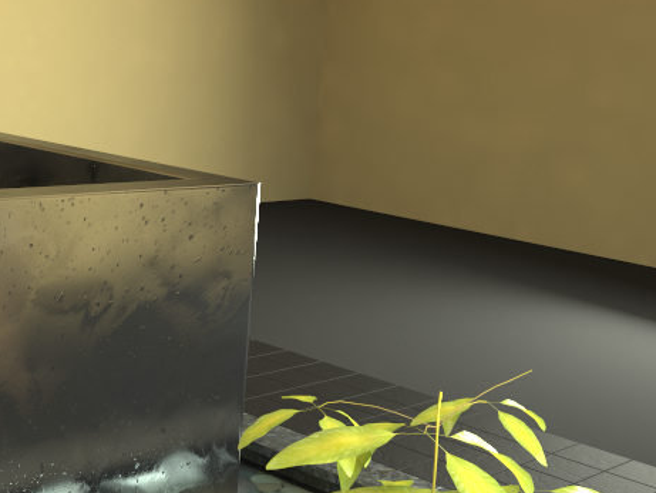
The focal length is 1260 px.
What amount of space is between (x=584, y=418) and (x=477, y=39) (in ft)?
12.1

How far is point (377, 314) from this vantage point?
16.4ft

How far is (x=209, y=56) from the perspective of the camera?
7.18 m

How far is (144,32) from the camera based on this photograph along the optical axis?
6769 mm

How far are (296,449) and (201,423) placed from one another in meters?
2.15

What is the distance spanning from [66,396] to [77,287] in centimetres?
21

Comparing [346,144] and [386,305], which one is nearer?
[386,305]

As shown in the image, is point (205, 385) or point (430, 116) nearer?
point (205, 385)

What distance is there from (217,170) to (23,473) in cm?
512

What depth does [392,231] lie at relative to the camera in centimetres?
706

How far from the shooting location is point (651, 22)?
21.4 ft

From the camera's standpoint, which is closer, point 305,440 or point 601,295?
point 305,440

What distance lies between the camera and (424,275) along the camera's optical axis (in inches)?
231

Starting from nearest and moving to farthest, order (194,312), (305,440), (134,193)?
(305,440) → (134,193) → (194,312)

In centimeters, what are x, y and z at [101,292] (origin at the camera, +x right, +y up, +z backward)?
(-43, -9, -241)

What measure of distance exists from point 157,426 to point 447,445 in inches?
45.1

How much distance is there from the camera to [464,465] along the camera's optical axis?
0.59 m

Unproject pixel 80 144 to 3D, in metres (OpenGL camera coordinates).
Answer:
(-1.31, 0.53, -6.57)

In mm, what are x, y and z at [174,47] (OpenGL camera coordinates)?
(-856, 1107, -6959)

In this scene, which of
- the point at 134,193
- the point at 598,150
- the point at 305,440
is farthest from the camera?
the point at 598,150

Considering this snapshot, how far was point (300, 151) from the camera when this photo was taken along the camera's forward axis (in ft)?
26.1

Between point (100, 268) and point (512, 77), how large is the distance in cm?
499

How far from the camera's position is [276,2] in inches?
297
